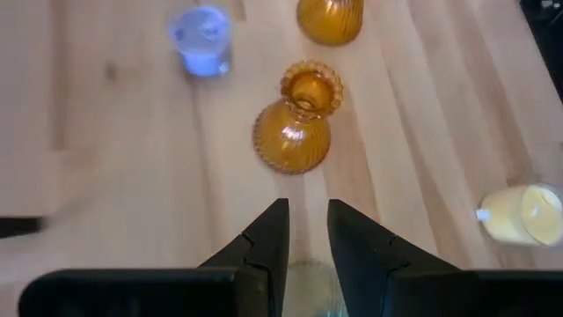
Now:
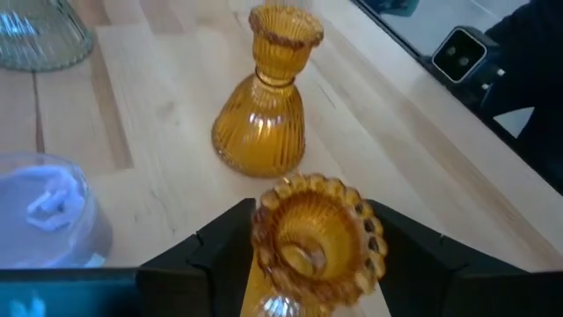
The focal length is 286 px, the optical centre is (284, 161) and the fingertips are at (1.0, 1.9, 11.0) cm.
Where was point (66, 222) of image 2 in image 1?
[217, 38]
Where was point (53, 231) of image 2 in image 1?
[211, 41]
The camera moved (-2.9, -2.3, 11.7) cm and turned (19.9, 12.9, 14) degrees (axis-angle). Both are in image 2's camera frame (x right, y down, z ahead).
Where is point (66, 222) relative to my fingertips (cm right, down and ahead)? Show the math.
In image 1: (217, 38)
Lens distortion: small
With the camera's turn undone = (217, 38) rotated by (-19.9, -12.9, -14) degrees = (135, 165)
Parallax in x = 135 - 66 = 69 px
Pixels from centre = 135 - 284 = -149 px
Depth = (focal length * move right - pixels from centre * move ahead) / parallax = (286 * (-2.9) - (-149) * 11.7) / 69 = (-829.4 - (-1743.3)) / 69 = 913.9 / 69 = 13.2 cm
Right of the camera: about -10.2 cm
Down from the camera: about 2.9 cm
Offset = (right, down, depth) - fingertips = (-10.2, 2.9, 13.2) - (1.0, 1.9, 11.0) = (-11.2, 1.0, 2.2) cm
Would the fingertips close on that exact spot? no
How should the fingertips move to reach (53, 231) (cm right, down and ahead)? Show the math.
In image 1: (211, 41)
Lens distortion: small
With the camera's turn undone = (211, 41) rotated by (-19.9, -12.9, -14) degrees = (129, 169)
Parallax in x = 129 - 53 = 76 px
Pixels from centre = 129 - 284 = -155 px
Depth = (focal length * move right - pixels from centre * move ahead) / parallax = (286 * (-2.9) - (-155) * 11.7) / 76 = (-829.4 - (-1813.5)) / 76 = 984.1 / 76 = 12.9 cm
Right of the camera: about -10.6 cm
Down from the camera: about 3.2 cm
Offset = (right, down, depth) - fingertips = (-10.6, 3.2, 12.9) - (1.0, 1.9, 11.0) = (-11.6, 1.3, 1.9) cm
Would the fingertips close on that exact spot? no
